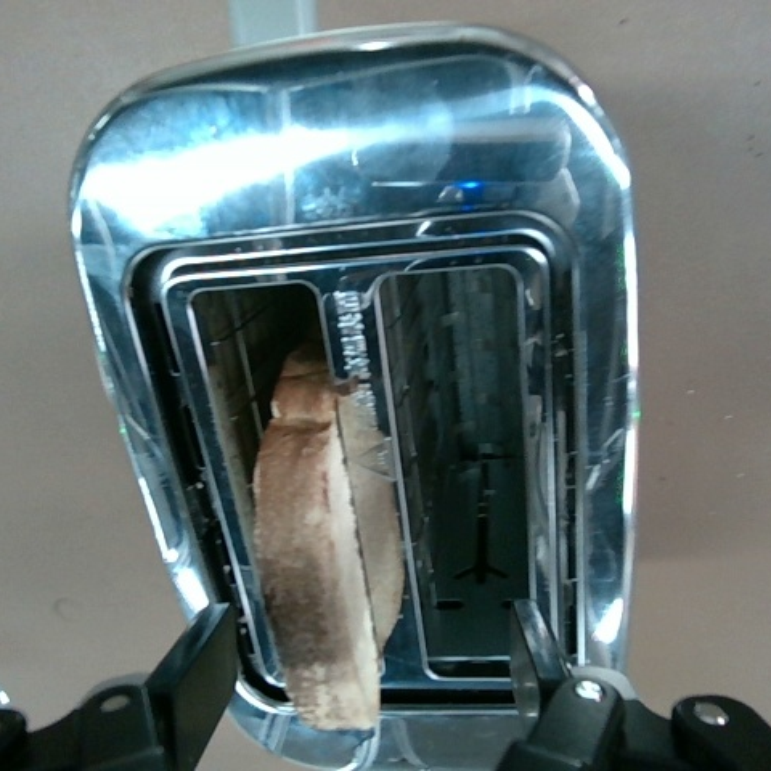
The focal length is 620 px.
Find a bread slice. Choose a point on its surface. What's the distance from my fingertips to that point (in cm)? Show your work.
Where the fingertips would meet: at (374, 627), depth ≈ 16.4 cm
Bread slice: at (322, 548), depth ≈ 14.6 cm
Forward = object depth - fingertip depth = 14.6 - 16.4 = -1.8 cm
Right of the fingertips ≈ -1.1 cm
Down from the fingertips ≈ -2.5 cm
Distance = √(forward² + right² + down²) = √((-1.8)² + (-1.1)² + (-2.5)²) = 3.3 cm
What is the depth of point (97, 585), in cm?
46.0
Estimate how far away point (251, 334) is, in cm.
19.9
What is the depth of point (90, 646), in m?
0.487
